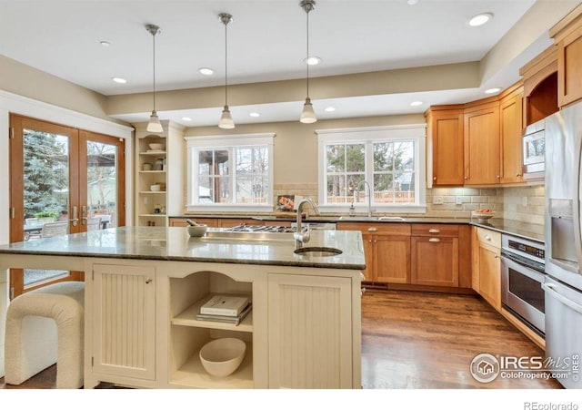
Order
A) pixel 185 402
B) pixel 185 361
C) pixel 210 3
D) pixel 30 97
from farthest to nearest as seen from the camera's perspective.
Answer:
pixel 30 97 → pixel 210 3 → pixel 185 361 → pixel 185 402

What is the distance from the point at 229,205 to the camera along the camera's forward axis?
503 cm

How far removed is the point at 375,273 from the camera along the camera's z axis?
382cm

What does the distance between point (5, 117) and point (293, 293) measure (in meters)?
3.57

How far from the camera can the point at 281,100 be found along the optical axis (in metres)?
3.74

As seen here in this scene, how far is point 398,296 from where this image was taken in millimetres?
3631

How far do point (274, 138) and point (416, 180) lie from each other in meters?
2.28

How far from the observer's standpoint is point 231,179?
16.7 feet

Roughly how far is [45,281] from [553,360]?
4.93m

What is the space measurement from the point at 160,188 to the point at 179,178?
0.35 m

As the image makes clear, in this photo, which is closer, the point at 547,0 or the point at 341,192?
the point at 547,0

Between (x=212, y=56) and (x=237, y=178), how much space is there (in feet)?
7.32

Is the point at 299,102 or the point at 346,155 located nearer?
the point at 299,102

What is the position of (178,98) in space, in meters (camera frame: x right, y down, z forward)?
(-1.54, -1.46, 4.05)

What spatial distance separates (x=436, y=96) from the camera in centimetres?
348

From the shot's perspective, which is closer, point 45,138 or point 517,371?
point 517,371

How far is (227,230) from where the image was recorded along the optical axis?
2.54 m

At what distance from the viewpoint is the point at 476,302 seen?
3402 mm

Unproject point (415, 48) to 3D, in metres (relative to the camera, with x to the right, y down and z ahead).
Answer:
(1.24, -1.56, 2.96)

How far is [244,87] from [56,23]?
1917mm

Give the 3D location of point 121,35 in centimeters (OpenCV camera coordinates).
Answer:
(-157, -157, 272)

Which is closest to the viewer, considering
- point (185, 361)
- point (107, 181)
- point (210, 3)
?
point (185, 361)

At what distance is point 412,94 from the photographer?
3.43 meters
